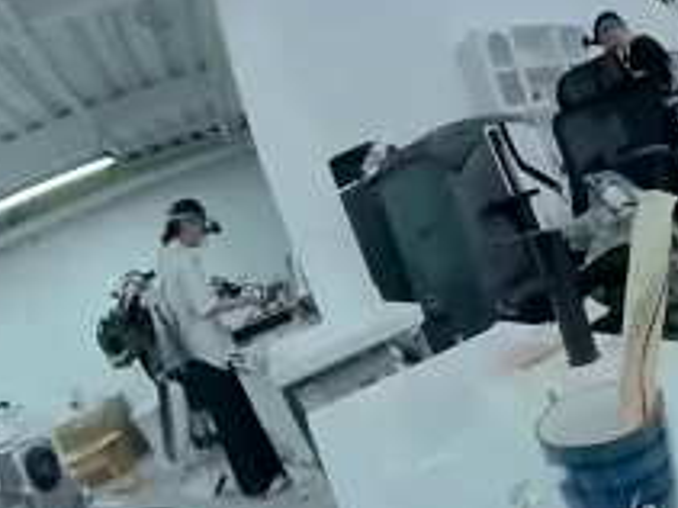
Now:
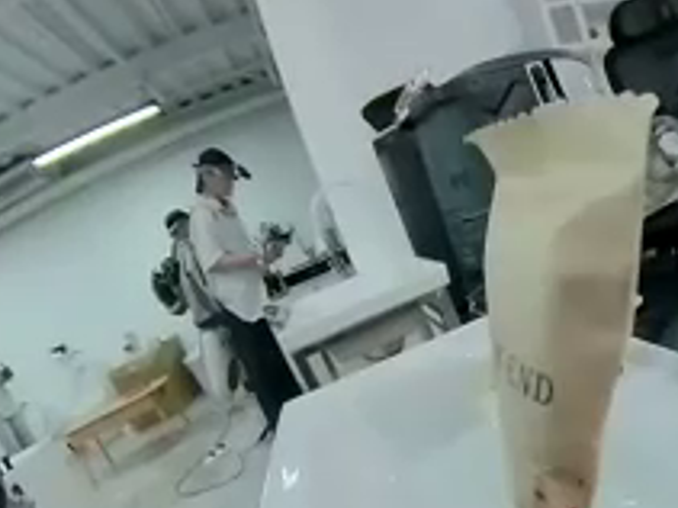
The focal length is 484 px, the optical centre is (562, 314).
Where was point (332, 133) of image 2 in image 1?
[301, 188]
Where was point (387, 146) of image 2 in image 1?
[352, 199]
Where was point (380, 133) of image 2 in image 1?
[346, 187]
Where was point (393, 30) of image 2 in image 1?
[354, 91]
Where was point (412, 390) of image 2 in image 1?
[427, 392]
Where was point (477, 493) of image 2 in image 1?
[508, 438]
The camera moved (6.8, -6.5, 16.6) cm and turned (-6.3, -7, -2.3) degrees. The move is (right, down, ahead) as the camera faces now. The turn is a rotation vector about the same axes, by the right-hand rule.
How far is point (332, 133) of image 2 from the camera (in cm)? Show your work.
Match in image 1: (301, 188)
Lens distortion: too large to triangulate
Estimated depth ≈ 177.6 cm
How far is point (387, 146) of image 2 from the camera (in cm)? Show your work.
Match in image 1: (352, 199)
Lens distortion: too large to triangulate
Estimated depth ≈ 180.2 cm
